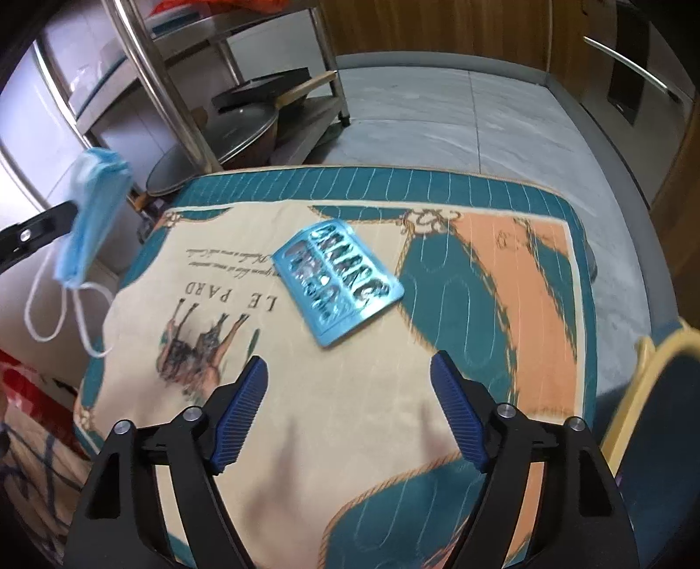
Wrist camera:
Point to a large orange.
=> There isn't a large orange in this view.
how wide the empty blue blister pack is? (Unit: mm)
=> 66 mm or so.
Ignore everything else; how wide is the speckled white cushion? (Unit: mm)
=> I don't see any speckled white cushion in this image.
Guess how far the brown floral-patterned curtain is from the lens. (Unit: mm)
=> I can't find the brown floral-patterned curtain in this picture.
